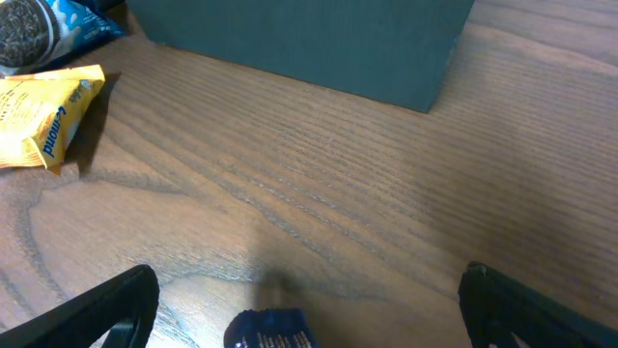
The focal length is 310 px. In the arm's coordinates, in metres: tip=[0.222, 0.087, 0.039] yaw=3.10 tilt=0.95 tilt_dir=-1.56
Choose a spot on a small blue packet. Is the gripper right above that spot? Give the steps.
Small blue packet: at (271, 328)
Spot straight below the gripper: (313, 307)
Error right in the picture: about -0.015 m
Error up in the picture: about -0.010 m
Picture right, in the arm's axes = (cos(yaw), sin(yaw)) = (cos(3.10), sin(3.10)) = (-0.999, 0.042)
Picture up, in the arm's axes = (-sin(yaw), cos(yaw)) = (-0.042, -0.999)
Move = error right * picture right + error up * picture up = -0.015 * (-0.999, 0.042) + (-0.010) * (-0.042, -0.999) = (0.015, 0.009) m
Goal = tip + move = (0.222, 0.087) + (0.015, 0.009) = (0.237, 0.096) m
Distance to move = sqrt(0.015^2 + 0.009^2) = 0.017 m
Lined up (within 0.02 m)? 0.017 < 0.02, so yes
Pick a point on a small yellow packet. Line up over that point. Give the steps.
Small yellow packet: at (45, 98)
Spot straight below the gripper: (313, 307)
Error right in the picture: about -0.150 m
Error up in the picture: about 0.105 m
Picture right, in the arm's axes = (cos(yaw), sin(yaw)) = (cos(3.10), sin(3.10)) = (-0.999, 0.042)
Picture up, in the arm's axes = (-sin(yaw), cos(yaw)) = (-0.042, -0.999)
Move = error right * picture right + error up * picture up = -0.150 * (-0.999, 0.042) + 0.105 * (-0.042, -0.999) = (0.145, -0.111) m
Goal = tip + move = (0.222, 0.087) + (0.145, -0.111) = (0.367, -0.024) m
Distance to move = sqrt(0.145^2 + (-0.111)^2) = 0.183 m
Lined up already (within 0.02 m)? 0.183 >= 0.02, so no
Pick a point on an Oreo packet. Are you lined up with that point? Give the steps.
Oreo packet: at (52, 29)
Spot straight below the gripper: (313, 307)
Error right in the picture: about -0.169 m
Error up in the picture: about 0.162 m
Picture right, in the arm's axes = (cos(yaw), sin(yaw)) = (cos(3.10), sin(3.10)) = (-0.999, 0.042)
Picture up, in the arm's axes = (-sin(yaw), cos(yaw)) = (-0.042, -0.999)
Move = error right * picture right + error up * picture up = -0.169 * (-0.999, 0.042) + 0.162 * (-0.042, -0.999) = (0.162, -0.169) m
Goal = tip + move = (0.222, 0.087) + (0.162, -0.169) = (0.384, -0.082) m
Distance to move = sqrt(0.162^2 + (-0.169)^2) = 0.234 m
Lined up (within 0.02 m)? 0.234 >= 0.02, so no
